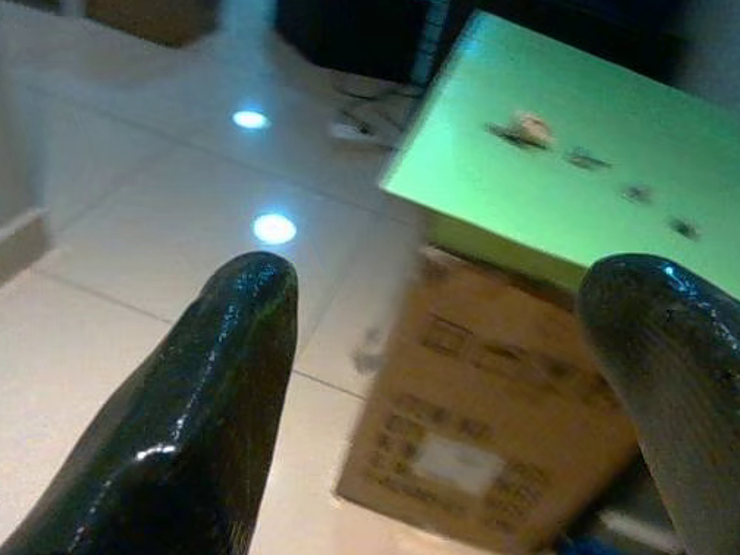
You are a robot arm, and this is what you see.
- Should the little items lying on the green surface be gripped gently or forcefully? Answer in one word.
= Gently
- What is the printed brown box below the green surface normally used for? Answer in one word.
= Packaging
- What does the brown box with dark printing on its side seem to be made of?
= Corrugated cardboard
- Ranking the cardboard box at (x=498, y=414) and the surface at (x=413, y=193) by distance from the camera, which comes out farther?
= cardboard box at (x=498, y=414)
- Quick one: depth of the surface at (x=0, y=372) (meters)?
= 0.899
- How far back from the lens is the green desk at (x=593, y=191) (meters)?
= 0.588
